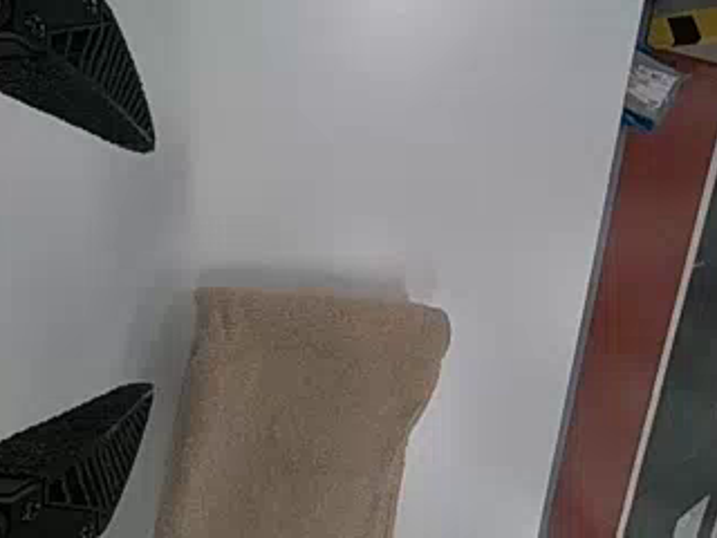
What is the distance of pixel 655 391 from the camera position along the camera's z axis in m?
2.820

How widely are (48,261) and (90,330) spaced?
0.041 meters

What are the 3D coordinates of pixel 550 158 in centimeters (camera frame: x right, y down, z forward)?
(16.1, -9.4, 41.3)

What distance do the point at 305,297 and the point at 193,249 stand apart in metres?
0.069

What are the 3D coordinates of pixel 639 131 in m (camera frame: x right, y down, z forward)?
(1.102, -0.542, 1.924)

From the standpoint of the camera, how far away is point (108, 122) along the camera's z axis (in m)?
0.162

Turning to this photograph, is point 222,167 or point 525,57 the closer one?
point 222,167

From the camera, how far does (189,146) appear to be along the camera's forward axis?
0.801 feet

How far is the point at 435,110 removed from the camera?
330 mm

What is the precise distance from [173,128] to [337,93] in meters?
0.098

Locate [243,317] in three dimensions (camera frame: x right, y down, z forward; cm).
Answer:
(-6.4, 2.6, 26.6)

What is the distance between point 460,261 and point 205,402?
218 millimetres

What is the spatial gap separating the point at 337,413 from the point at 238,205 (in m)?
0.147

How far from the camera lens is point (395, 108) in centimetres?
31.1

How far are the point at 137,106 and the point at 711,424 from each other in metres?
4.423

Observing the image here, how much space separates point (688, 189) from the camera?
2435 millimetres

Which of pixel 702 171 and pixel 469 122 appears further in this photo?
pixel 702 171

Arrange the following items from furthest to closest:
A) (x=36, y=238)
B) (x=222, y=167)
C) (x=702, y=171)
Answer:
(x=702, y=171), (x=222, y=167), (x=36, y=238)

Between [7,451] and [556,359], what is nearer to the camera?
[7,451]

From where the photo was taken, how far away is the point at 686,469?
3.500 m

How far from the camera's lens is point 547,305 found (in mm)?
471

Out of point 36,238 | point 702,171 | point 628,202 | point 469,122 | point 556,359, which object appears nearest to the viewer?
point 36,238

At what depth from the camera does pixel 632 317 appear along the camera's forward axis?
244.0cm
